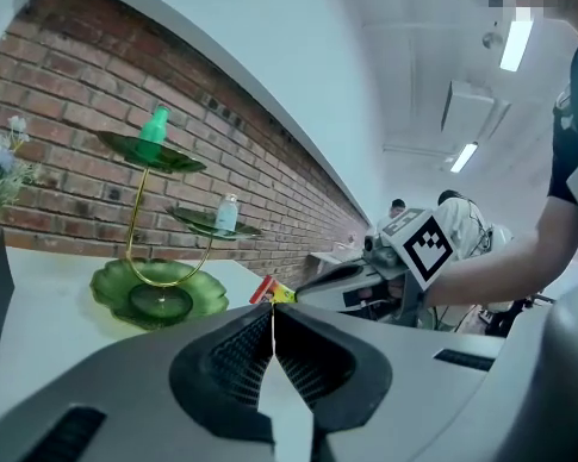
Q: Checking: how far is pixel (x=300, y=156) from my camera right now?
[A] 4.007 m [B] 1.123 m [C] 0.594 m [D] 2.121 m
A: [B] 1.123 m
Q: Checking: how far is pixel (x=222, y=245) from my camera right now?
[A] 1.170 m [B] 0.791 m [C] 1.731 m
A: [B] 0.791 m
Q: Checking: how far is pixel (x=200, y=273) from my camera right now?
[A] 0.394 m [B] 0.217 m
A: [A] 0.394 m
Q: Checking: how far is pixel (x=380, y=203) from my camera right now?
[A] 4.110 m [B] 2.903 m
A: [A] 4.110 m
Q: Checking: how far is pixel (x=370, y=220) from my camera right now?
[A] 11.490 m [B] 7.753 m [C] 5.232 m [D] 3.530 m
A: [D] 3.530 m
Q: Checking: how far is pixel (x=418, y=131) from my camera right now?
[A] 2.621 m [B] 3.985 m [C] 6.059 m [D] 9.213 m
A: [A] 2.621 m
